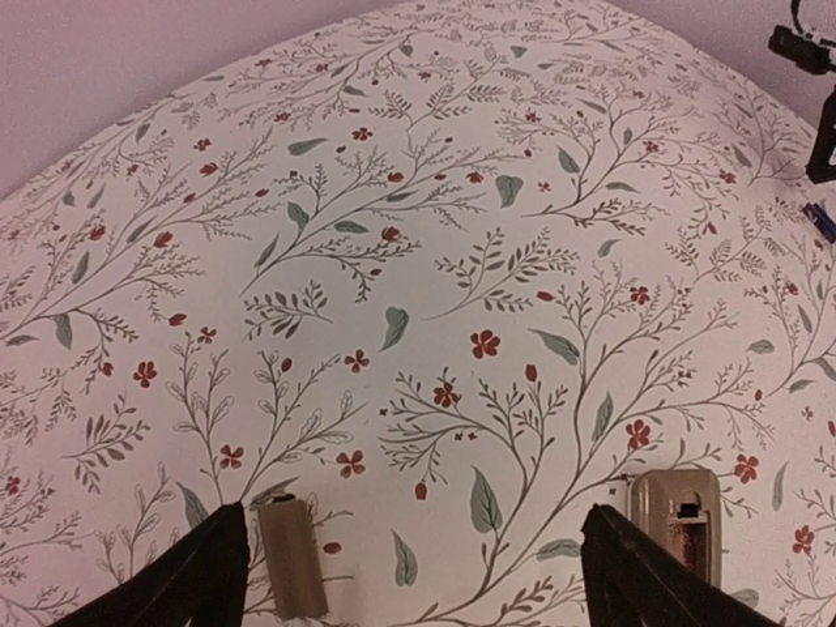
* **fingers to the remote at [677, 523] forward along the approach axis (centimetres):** 4.2
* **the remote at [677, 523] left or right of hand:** right
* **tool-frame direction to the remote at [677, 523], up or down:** down
